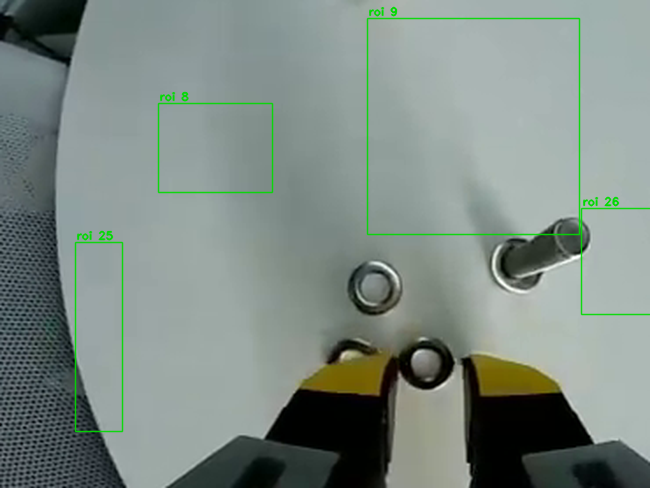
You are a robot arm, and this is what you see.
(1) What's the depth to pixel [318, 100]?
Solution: 6.1 inches
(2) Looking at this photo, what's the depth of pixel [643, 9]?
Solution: 4.6 inches
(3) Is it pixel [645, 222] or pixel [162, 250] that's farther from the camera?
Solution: pixel [162, 250]
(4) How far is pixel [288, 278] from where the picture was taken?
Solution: 5.7 inches
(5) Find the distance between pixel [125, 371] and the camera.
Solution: 6.3 inches
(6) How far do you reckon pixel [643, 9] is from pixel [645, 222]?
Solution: 5.3 inches
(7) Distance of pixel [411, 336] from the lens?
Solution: 5.1 inches
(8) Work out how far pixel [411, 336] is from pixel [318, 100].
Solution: 4.1 inches
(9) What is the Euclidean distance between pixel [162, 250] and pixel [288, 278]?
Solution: 2.6 inches
